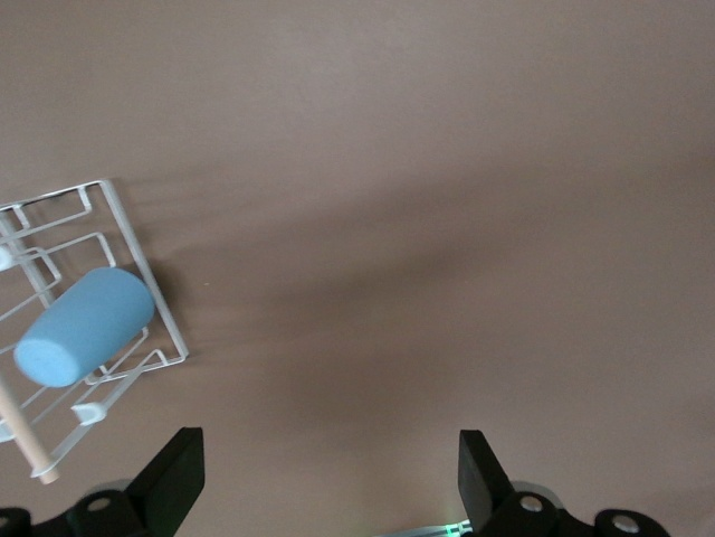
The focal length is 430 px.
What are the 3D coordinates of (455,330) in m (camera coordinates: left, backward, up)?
(-0.113, -0.519, -0.068)

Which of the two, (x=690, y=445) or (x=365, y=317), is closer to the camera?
(x=365, y=317)

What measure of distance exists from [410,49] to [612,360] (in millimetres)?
433

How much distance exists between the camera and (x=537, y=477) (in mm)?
594

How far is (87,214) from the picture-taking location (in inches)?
18.60

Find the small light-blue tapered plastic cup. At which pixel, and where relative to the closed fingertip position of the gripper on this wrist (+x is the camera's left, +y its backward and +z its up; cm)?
[84,324], offset (23.1, -21.0, 1.7)

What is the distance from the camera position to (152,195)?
46.6cm

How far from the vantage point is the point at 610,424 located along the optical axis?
564 mm

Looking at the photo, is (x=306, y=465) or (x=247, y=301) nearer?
(x=247, y=301)

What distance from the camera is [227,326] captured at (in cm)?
51.9

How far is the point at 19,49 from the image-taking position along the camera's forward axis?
419 millimetres

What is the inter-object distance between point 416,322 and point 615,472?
36.5 cm

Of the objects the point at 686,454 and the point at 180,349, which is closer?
the point at 180,349

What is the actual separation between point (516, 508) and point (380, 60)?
412mm

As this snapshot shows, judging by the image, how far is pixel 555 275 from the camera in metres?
0.49

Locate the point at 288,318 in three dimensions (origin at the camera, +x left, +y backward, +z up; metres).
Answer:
(0.086, -0.515, -0.053)

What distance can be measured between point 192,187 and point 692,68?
1.696 ft

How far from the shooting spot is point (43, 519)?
2.071 feet
